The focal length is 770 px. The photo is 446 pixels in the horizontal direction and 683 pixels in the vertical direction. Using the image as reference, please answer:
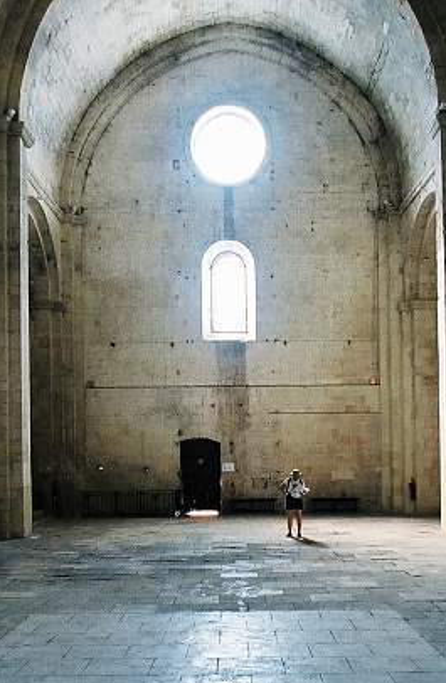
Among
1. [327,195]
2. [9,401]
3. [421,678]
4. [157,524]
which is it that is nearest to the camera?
[421,678]

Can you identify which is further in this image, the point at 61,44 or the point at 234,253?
the point at 234,253

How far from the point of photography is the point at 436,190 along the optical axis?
17.9 m

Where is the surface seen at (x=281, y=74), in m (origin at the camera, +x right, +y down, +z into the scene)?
(1.71, -7.61, 23.90)

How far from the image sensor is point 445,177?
661 inches

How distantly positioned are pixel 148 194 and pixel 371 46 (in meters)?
7.15

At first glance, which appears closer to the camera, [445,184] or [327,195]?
[445,184]

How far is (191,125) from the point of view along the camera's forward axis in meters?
23.8

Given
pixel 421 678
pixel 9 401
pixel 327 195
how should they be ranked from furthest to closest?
1. pixel 327 195
2. pixel 9 401
3. pixel 421 678

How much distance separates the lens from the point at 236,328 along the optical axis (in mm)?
23036

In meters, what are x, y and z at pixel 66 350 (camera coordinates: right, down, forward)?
(-4.49, 0.32, 22.35)

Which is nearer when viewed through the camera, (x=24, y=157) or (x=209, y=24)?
(x=24, y=157)

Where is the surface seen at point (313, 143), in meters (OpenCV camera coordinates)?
(2.64, -5.63, 23.64)

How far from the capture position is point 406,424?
21848mm

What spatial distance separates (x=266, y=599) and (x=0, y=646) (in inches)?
121

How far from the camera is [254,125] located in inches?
946

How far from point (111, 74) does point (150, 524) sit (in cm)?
1281

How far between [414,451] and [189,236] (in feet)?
29.5

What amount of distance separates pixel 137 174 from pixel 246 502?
10.1m

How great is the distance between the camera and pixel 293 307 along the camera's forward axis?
2283 centimetres

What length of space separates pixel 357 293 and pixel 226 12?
8542 mm

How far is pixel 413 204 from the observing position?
2170cm

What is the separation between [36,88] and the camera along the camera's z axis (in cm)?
1905
